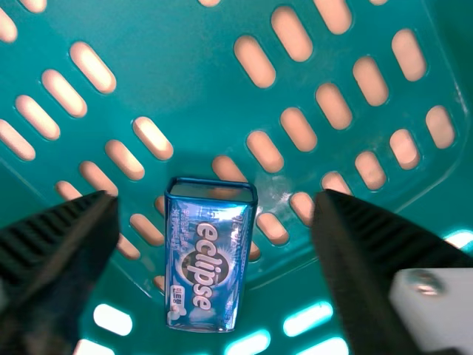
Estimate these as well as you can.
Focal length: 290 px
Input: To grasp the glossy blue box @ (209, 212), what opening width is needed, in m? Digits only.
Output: 0.04
